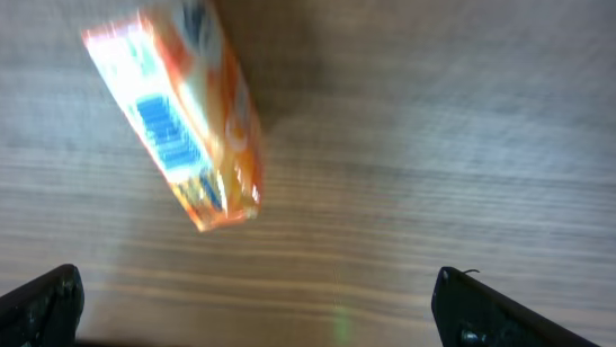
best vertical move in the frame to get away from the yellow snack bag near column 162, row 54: down
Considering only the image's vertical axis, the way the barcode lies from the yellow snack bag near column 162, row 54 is down.
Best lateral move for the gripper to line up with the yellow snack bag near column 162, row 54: left.
